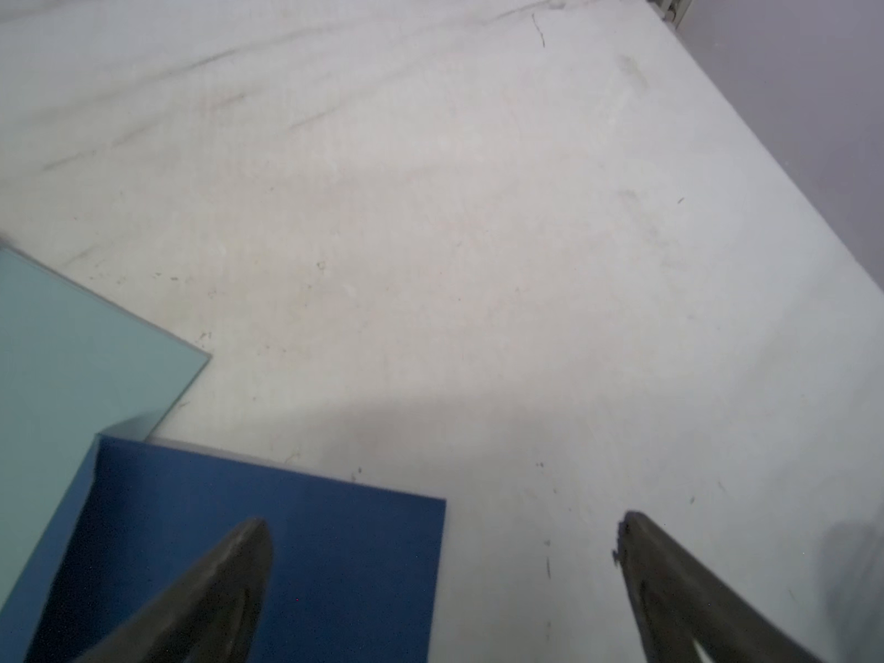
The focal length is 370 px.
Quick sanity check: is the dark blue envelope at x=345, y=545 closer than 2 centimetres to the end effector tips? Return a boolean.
false

